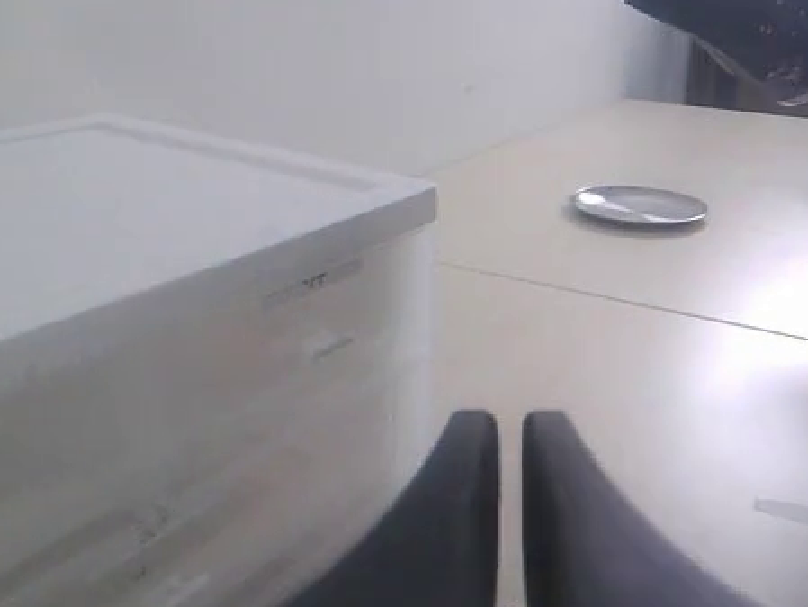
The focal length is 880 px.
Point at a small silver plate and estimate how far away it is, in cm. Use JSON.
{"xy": [637, 202], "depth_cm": 121.8}
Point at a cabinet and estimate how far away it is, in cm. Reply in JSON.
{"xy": [141, 292], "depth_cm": 33.1}
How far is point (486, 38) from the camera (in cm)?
133.7
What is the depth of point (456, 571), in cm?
7.3
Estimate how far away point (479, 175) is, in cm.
136.1
